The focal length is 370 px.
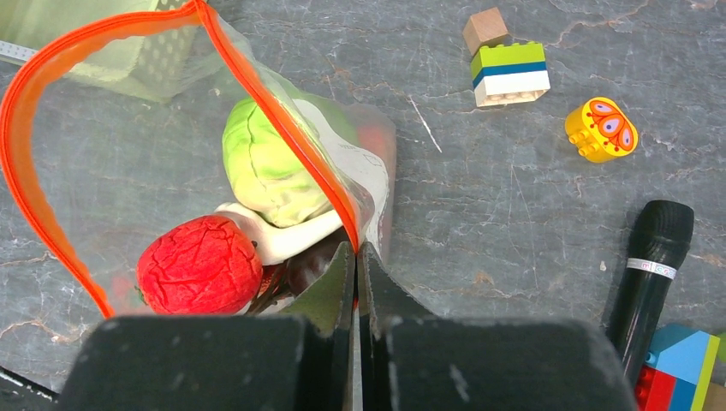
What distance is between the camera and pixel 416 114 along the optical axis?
0.386 meters

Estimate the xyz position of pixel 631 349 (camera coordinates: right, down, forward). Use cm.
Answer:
(24.5, 12.9, 33.2)

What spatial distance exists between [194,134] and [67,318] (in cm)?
21.7

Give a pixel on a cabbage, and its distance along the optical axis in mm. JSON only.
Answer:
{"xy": [261, 163], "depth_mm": 216}

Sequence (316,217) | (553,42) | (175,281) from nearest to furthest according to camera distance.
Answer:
1. (175,281)
2. (316,217)
3. (553,42)

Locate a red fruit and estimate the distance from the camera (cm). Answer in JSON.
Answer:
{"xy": [199, 265], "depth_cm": 20.0}

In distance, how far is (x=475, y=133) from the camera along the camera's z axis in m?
0.385

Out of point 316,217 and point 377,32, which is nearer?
point 316,217

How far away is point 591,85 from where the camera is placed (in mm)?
393

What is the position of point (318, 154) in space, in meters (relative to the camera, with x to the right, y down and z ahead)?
(-0.016, -0.020, 0.139)

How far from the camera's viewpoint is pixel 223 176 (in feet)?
1.231

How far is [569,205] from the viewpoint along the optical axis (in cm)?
37.8

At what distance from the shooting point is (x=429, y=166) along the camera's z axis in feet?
1.246

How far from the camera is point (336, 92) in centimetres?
38.7

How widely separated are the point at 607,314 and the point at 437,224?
19.1 centimetres

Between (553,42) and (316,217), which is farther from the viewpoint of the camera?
(553,42)

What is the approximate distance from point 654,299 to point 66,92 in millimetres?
612

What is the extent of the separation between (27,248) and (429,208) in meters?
0.402

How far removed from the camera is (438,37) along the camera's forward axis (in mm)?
396

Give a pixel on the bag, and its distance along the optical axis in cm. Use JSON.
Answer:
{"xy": [128, 128], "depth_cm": 37.9}
